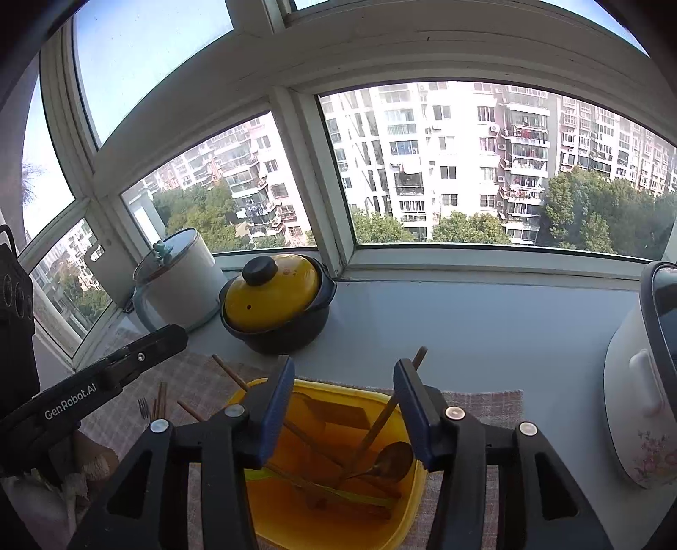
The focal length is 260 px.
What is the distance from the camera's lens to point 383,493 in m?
0.200

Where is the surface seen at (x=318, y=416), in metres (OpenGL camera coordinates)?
(-0.019, -0.103, -0.203)

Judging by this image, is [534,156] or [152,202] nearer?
[534,156]

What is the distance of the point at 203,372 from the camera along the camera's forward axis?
0.378 metres

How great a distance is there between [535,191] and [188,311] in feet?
2.102

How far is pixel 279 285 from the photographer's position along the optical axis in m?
0.335

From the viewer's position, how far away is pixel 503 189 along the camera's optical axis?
1.061ft

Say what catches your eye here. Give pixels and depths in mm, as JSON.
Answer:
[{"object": "counter", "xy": [487, 334], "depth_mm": 316}, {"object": "dark spoon", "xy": [392, 461], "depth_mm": 155}]

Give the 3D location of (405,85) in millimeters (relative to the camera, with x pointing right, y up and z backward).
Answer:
(86, 280, -258)

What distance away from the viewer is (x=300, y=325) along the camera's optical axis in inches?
12.89

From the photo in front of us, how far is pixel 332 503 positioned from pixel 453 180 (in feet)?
1.483

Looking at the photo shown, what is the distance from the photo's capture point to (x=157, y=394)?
0.360m

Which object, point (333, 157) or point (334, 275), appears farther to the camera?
point (334, 275)

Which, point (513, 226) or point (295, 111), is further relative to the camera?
point (513, 226)

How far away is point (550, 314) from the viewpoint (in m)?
0.303

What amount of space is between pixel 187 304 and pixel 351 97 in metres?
0.444

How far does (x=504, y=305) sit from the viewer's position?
34.2cm

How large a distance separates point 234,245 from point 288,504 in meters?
0.549
